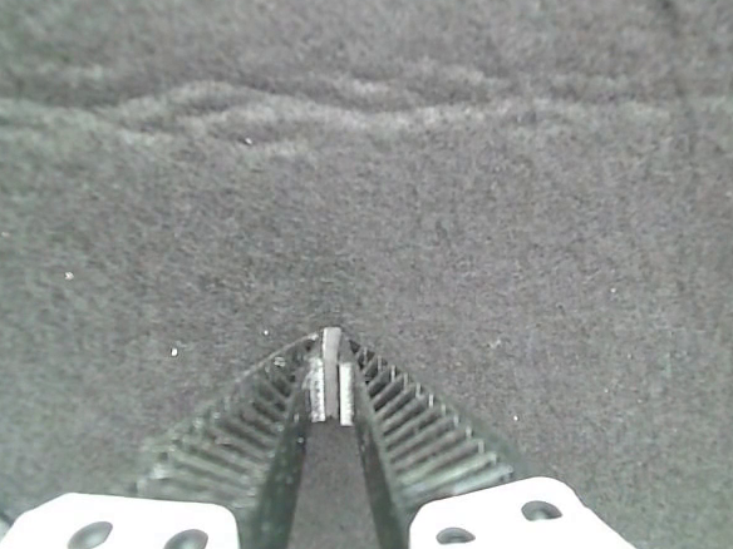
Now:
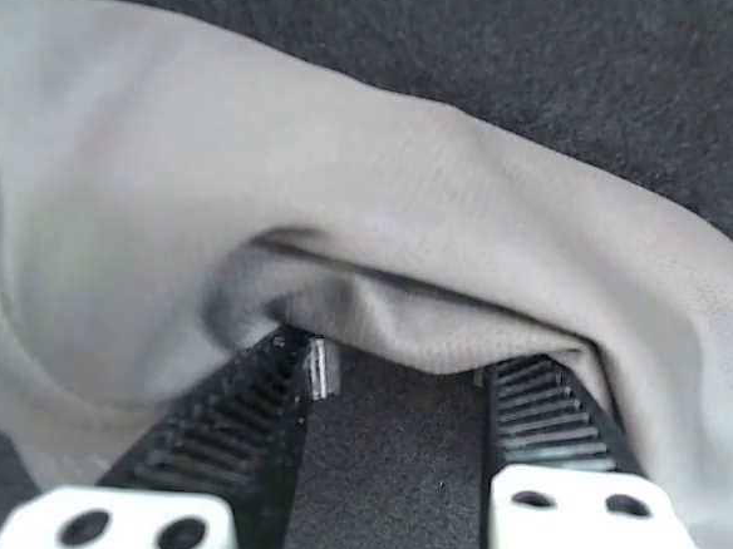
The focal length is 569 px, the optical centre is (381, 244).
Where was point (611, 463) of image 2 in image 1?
on the gripper
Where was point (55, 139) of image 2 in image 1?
out of view
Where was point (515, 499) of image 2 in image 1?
on the gripper
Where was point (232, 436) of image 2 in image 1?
on the gripper
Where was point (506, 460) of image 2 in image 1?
on the gripper
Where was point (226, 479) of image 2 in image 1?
on the gripper
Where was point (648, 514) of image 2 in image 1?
on the gripper
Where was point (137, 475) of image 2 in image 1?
on the gripper
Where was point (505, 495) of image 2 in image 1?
on the gripper
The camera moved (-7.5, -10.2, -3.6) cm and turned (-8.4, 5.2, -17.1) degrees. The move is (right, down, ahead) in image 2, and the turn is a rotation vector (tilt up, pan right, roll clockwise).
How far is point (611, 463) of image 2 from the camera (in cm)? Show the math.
Same point in image 1: it moves with the camera, so can't triangulate
Depth ≈ 9.9 cm
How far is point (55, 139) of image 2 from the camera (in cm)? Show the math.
Same point in image 1: out of view, so can't triangulate
Depth ≈ 14.1 cm
